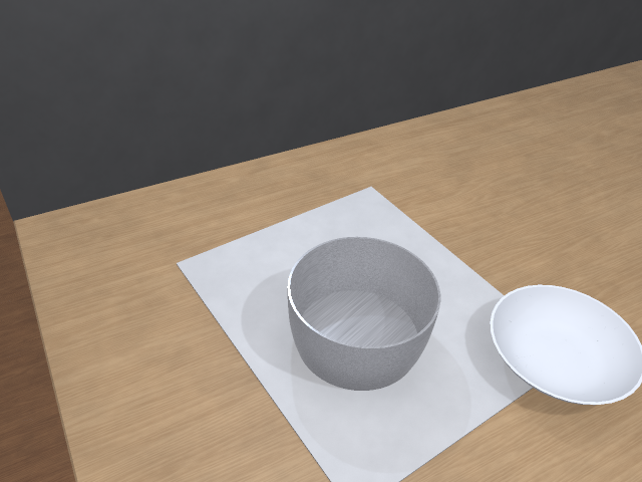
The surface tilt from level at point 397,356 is 88 deg.
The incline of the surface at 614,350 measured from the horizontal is 40 deg.
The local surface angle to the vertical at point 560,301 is 42 deg.
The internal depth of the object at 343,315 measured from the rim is 7.8 cm.
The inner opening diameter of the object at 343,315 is 15.4 cm.
